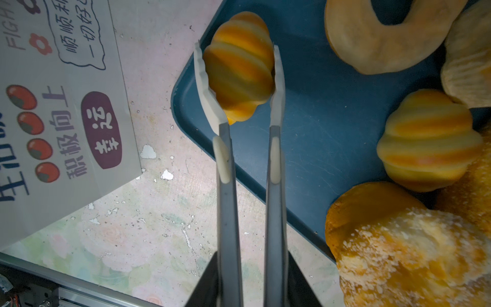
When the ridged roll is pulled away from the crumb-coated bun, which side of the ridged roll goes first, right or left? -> left
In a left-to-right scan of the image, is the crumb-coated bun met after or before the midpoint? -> after
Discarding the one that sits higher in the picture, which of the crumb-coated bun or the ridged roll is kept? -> the crumb-coated bun
